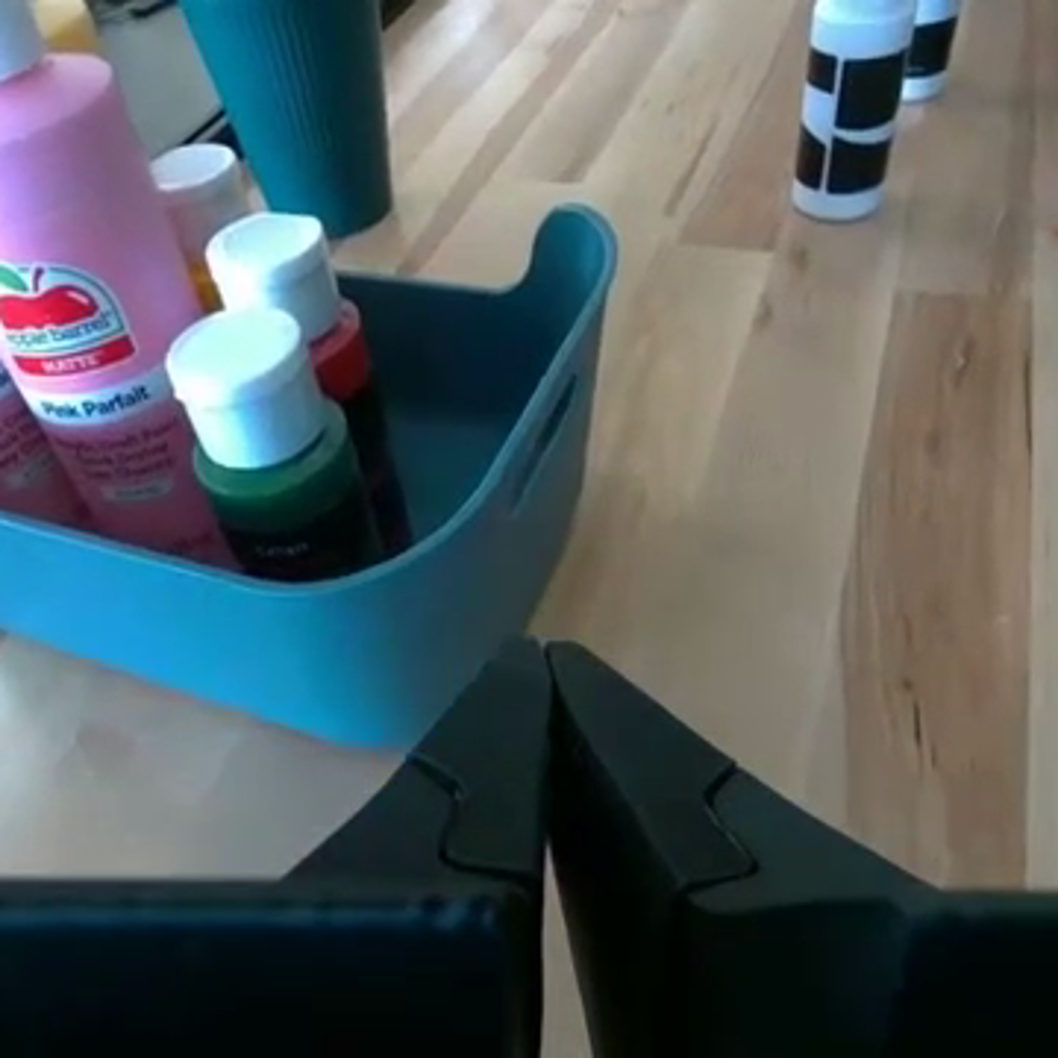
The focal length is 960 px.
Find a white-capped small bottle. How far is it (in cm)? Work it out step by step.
Location: (868, 92)
Edge pixels: (802, 101), (898, 114)
Size in pixels = √((898 - 802)² + (114 - 101)²) = 97 px
True size ≈ 3.4 cm
Depth = focal length · true size / size in pixels = 960 · 3.4 / 97 = 33.6 cm
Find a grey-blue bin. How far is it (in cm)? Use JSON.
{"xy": [345, 656], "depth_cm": 19.1}
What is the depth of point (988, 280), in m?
0.330
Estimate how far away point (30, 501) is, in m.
0.250
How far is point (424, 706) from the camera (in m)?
0.216
